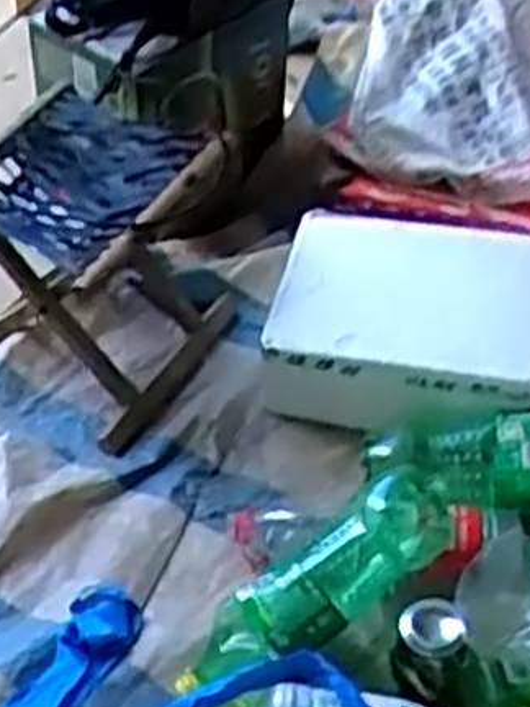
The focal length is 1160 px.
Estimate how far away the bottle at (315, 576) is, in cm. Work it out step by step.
Endpoints: (193, 685), (438, 488)
Physical size ~ 33.4 cm
Size in the image = sqrt((438 - 193)**2 + (685 - 488)**2) = 314 px
Distance from the camera = focal length * physical size / size in the image = 1160 * 33.4 / 314 = 123.4 cm
